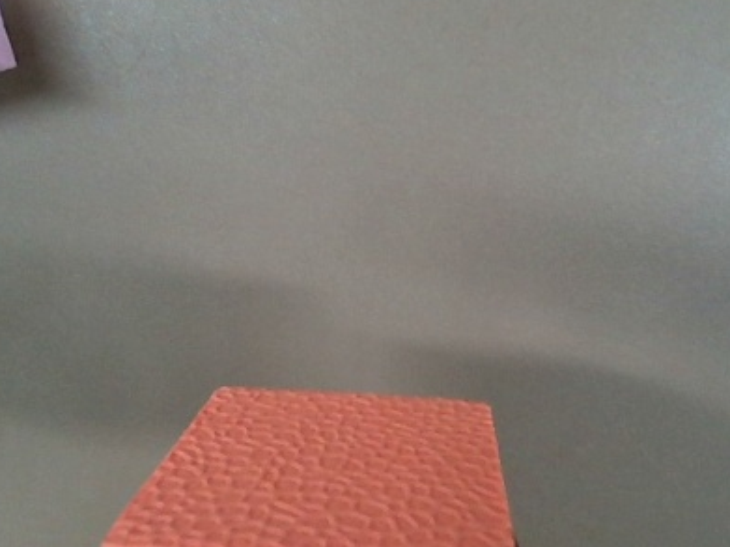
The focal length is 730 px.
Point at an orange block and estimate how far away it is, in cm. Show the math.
Location: (331, 519)
Edge pixels: (125, 510), (512, 540)
Size in the image = sqrt((512 - 125)**2 + (540 - 510)**2) = 388 px
Real size ~ 6.2 cm
Distance from the camera = focal length * real size / size in the image = 730 * 6.2 / 388 = 11.7 cm
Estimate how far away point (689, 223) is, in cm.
24.6
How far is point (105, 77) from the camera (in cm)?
24.4
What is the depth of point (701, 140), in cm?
23.9
